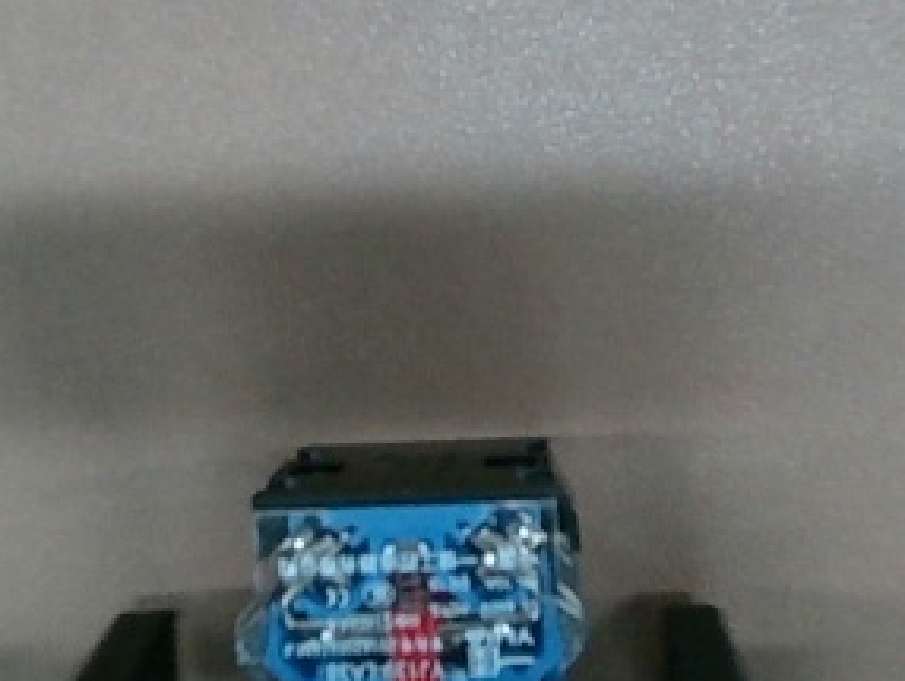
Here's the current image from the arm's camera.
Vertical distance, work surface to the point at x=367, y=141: 0 mm
